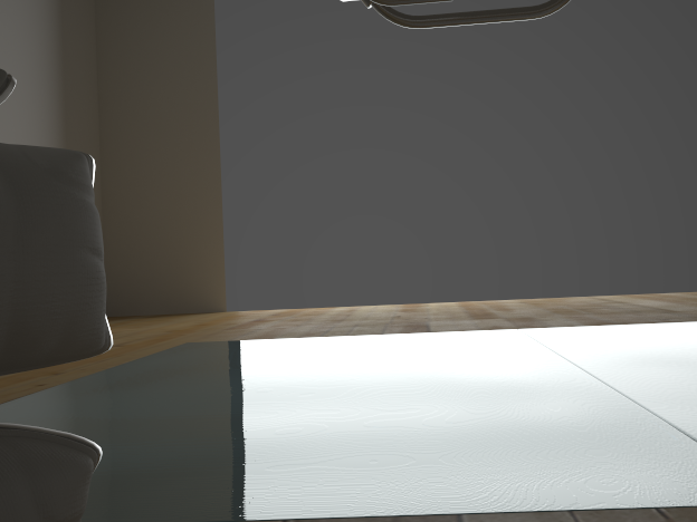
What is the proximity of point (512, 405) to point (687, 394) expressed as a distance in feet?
0.94

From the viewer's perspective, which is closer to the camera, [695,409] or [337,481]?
[337,481]

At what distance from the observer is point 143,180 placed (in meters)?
6.03

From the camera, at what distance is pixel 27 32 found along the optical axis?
16.3ft

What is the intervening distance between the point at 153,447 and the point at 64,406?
0.54 meters

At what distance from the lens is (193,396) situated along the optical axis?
6.03 feet

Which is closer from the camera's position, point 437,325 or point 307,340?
point 307,340

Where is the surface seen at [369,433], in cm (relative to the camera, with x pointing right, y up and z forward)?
(3, -23, 134)

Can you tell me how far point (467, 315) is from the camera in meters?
4.33

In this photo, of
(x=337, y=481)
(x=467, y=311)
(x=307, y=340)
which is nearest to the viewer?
(x=337, y=481)

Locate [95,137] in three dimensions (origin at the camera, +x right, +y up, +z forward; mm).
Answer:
(-1524, 744, 5979)

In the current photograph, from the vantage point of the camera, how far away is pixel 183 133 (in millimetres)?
6013

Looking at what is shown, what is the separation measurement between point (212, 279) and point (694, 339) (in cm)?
384

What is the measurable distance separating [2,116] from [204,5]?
5.88 feet

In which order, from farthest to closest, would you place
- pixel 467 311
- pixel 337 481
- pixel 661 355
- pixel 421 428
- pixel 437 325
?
pixel 467 311 > pixel 437 325 > pixel 661 355 > pixel 421 428 > pixel 337 481

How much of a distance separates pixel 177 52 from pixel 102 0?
0.57m

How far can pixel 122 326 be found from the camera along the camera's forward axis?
4752mm

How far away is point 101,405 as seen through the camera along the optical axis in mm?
1772

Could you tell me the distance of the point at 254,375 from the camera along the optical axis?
2.17 m

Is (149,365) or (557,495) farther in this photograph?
(149,365)

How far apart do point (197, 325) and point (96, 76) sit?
2.25 metres

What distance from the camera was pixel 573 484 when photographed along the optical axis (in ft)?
3.20

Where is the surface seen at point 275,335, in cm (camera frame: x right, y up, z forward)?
(-26, -26, 354)
